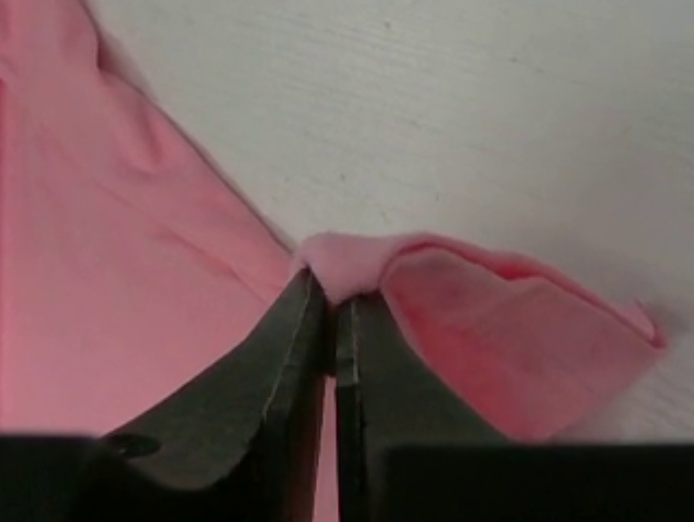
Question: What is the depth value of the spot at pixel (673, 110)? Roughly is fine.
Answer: 24 cm

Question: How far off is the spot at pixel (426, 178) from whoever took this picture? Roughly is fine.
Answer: 28 cm

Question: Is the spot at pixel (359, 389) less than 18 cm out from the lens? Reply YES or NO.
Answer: YES

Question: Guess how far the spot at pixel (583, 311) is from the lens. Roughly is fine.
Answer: 20 cm

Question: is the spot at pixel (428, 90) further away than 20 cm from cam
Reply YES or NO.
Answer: YES

